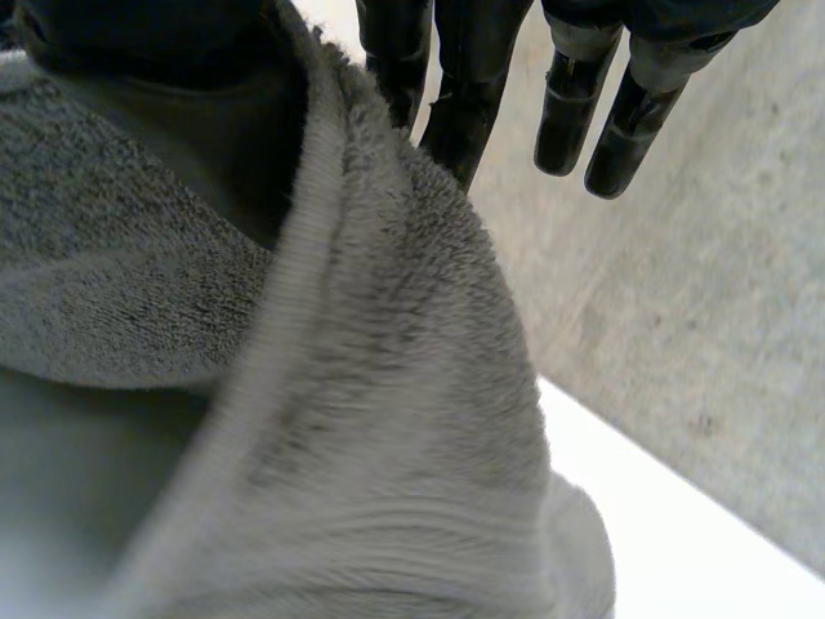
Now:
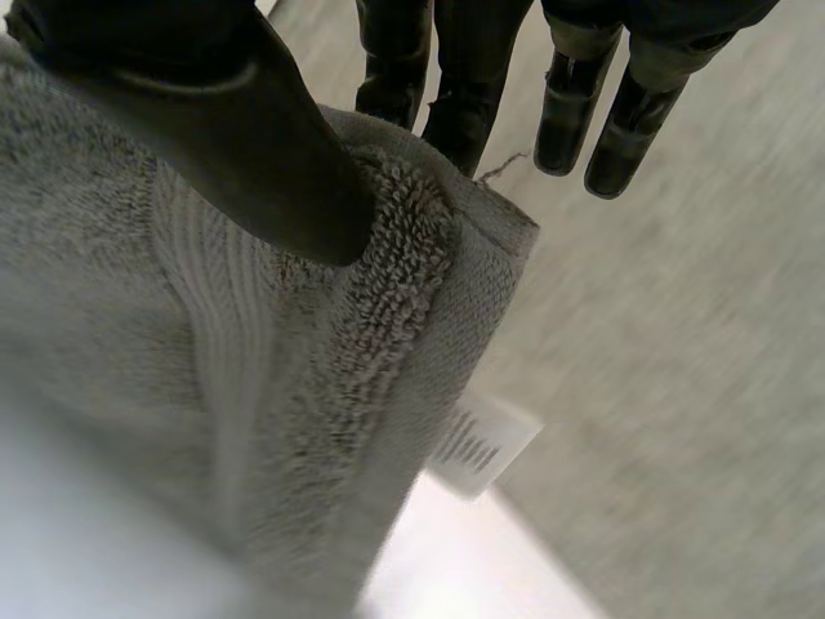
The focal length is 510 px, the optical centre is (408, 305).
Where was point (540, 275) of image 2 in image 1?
[740, 261]
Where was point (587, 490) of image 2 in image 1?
out of view
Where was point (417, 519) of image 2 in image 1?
[684, 570]
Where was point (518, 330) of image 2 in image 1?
[726, 329]
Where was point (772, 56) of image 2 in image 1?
out of view
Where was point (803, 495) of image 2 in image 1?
out of view
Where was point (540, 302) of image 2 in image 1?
[748, 292]
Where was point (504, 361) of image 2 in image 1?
[716, 368]
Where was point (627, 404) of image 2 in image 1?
out of view
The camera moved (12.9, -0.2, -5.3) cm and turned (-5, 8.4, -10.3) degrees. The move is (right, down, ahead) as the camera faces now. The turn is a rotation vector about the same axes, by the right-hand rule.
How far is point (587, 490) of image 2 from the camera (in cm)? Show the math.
Match in image 1: out of view, so can't triangulate
Depth by eye ≈ 65.6 cm
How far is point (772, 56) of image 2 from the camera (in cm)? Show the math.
Match in image 1: out of view, so can't triangulate
Depth by eye ≈ 57.7 cm
